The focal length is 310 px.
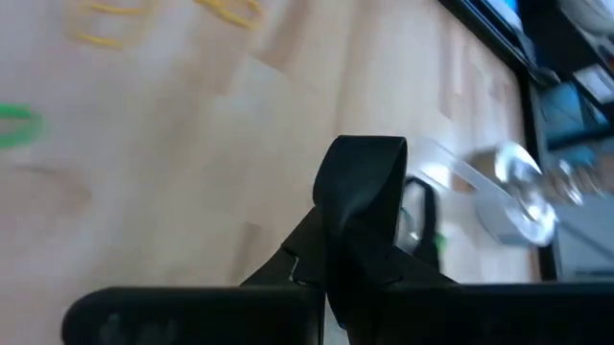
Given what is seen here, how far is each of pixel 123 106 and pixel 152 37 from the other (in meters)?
0.056

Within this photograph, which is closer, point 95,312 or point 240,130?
point 95,312

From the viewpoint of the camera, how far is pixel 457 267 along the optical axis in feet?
1.051

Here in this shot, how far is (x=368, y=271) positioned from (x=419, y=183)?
0.275 m

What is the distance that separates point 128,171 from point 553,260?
49.5 cm

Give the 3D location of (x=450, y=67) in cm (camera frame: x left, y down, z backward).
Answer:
(-19.9, -14.2, -42.6)

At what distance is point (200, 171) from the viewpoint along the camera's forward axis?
0.669 ft

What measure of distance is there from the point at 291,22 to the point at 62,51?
17.9 centimetres

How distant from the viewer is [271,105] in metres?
0.248

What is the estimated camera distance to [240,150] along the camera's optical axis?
8.79 inches

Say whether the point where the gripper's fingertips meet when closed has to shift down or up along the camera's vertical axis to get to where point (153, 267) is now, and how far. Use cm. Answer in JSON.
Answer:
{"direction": "down", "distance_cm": 3.6}

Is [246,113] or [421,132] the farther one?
[421,132]

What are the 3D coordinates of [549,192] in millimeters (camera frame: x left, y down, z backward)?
(-272, 23, -345)

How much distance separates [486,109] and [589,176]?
0.553 ft

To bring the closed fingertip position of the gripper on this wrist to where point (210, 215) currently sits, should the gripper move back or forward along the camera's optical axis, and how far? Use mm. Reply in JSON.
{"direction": "forward", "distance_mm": 91}

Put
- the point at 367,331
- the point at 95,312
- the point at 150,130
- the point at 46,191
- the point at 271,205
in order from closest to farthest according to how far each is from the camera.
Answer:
the point at 95,312
the point at 367,331
the point at 46,191
the point at 150,130
the point at 271,205

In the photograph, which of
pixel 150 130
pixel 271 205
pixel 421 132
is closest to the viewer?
pixel 150 130

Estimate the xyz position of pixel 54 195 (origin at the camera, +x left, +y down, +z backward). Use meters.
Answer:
(0.129, 0.013, -0.159)

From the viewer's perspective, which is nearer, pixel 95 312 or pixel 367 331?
pixel 95 312

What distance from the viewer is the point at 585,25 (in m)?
0.937

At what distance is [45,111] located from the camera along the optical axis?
16.7 cm

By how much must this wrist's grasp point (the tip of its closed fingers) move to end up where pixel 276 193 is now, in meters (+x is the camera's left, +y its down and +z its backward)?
(0.032, -0.002, -0.121)

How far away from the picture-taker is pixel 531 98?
51.7 centimetres

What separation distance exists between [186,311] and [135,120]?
0.186 metres

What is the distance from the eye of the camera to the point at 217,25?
24.1 cm

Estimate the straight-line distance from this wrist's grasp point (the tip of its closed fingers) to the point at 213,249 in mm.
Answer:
114

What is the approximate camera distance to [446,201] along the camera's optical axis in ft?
1.115
